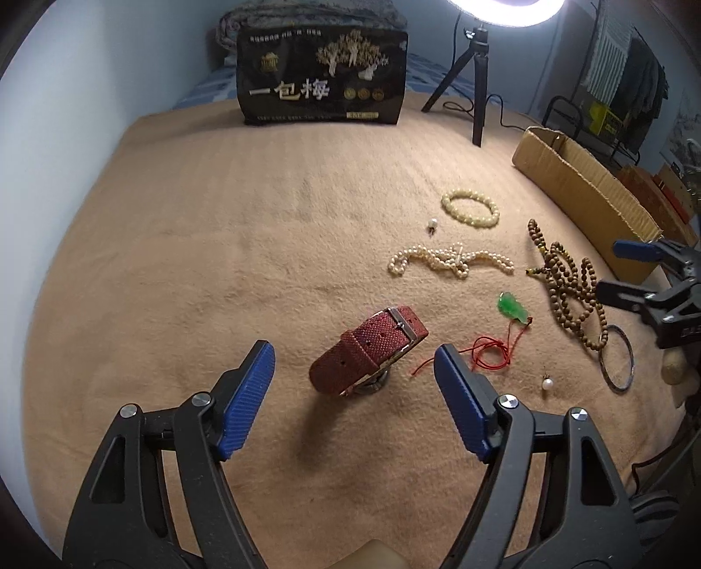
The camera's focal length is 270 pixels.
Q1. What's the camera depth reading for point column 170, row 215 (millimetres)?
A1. 209

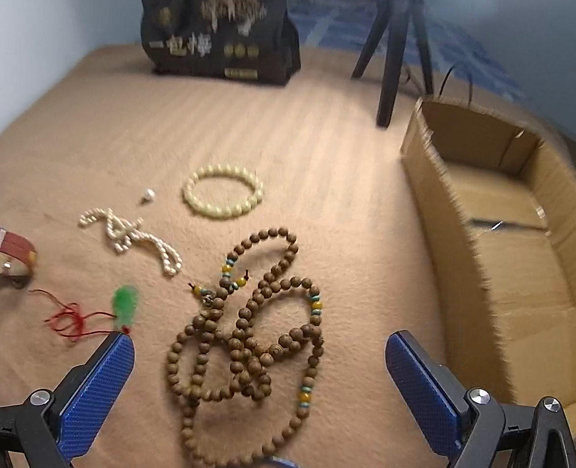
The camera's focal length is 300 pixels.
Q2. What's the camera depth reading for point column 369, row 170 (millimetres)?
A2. 250

